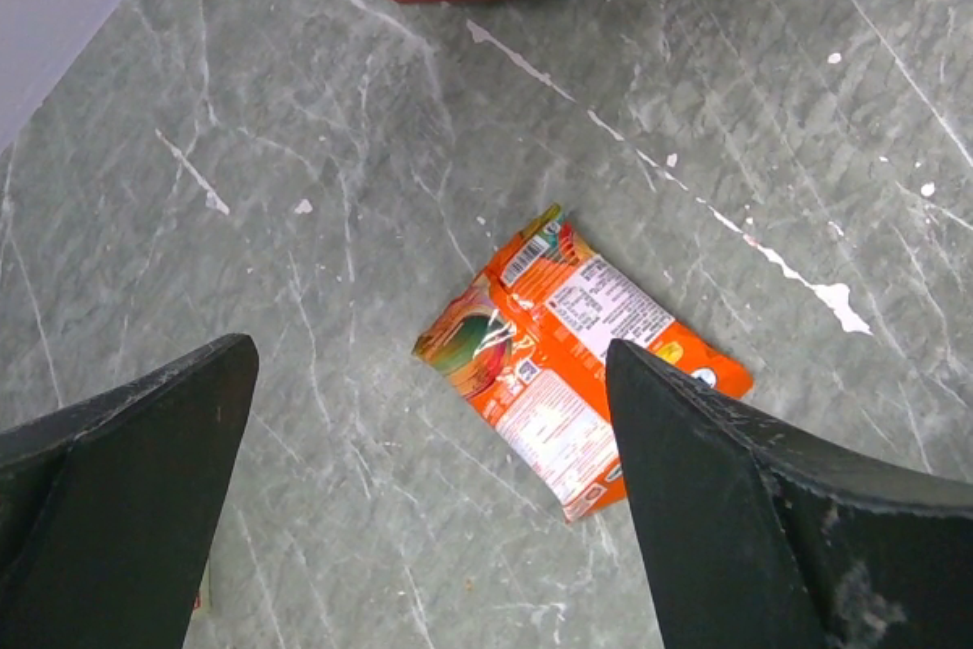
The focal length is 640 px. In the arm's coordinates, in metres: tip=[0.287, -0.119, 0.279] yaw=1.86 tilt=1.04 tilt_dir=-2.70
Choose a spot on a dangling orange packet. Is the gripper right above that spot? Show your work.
Dangling orange packet: at (522, 343)
Where the gripper would land: (565, 365)
Error right in the picture ≈ -0.026 m
Error up in the picture ≈ 0.012 m
Picture right, in the arm's axes = (cos(yaw), sin(yaw)) = (cos(1.86), sin(1.86)) = (-0.285, 0.958)
Picture up, in the arm's axes = (-sin(yaw), cos(yaw)) = (-0.958, -0.285)
Move = error right × picture right + error up × picture up = -0.026 × (-0.285, 0.958) + 0.012 × (-0.958, -0.285) = (-0.004, -0.028) m
Target = tip + move = (0.287, -0.119) + (-0.004, -0.028) = (0.283, -0.147) m
Length of the move = √((-0.004)² + (-0.028)²) = 0.028 m
Lined up (within 0.02 m)? 0.028 ≥ 0.02, so no
